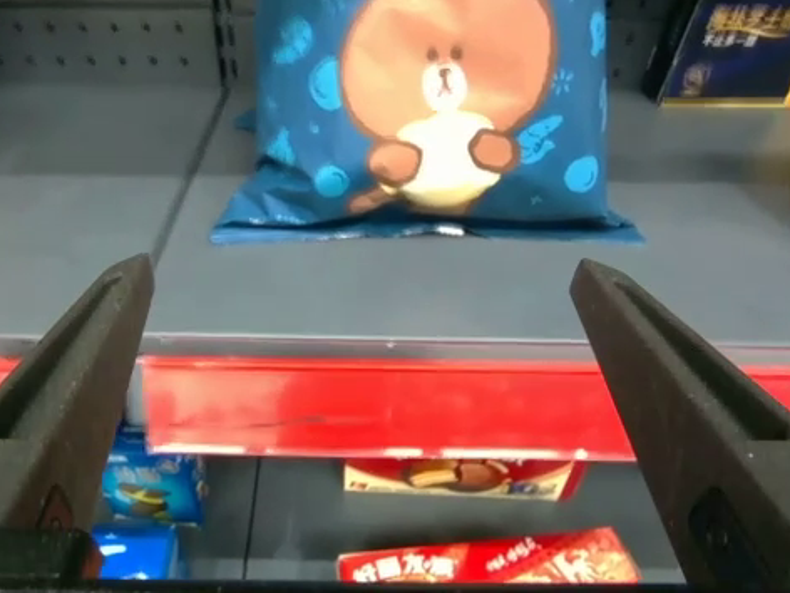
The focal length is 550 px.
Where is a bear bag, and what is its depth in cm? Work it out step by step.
Position in the image: (422, 106)
Edge pixels: (256, 116), (606, 116)
Apparent span = 606 - 256 = 350 px
Real span ≈ 14.7 cm
Depth = focal length × real span / apparent span = 550 × 14.7 / 350 = 23.1 cm
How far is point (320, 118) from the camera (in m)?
0.22
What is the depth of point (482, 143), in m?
0.22
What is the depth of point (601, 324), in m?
0.11
